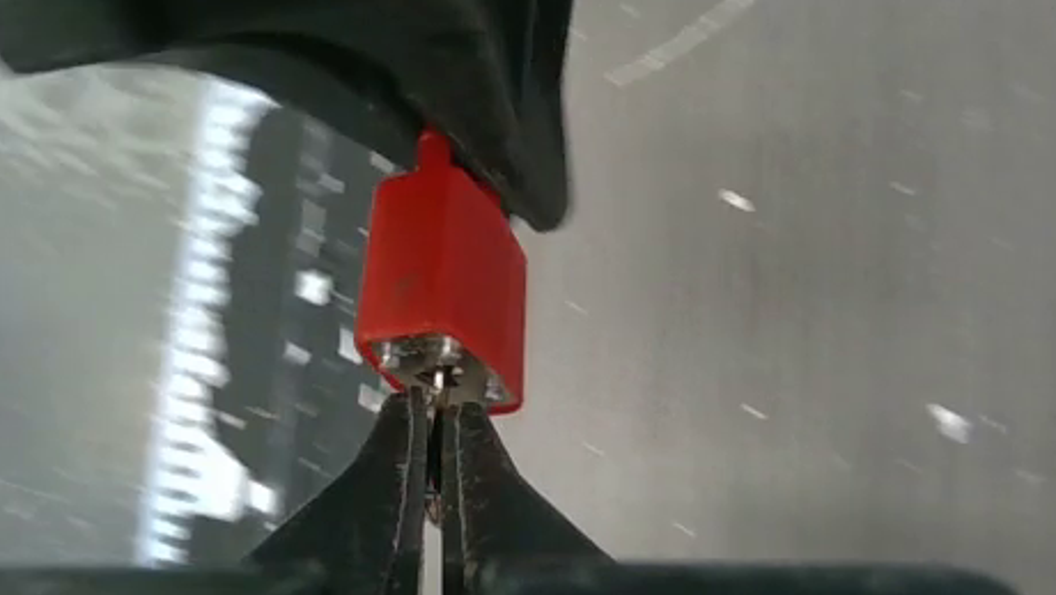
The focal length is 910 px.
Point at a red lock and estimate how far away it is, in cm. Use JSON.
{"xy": [441, 313], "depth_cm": 13.2}
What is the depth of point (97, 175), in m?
0.47
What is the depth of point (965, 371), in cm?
30.2
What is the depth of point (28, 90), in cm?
49.6
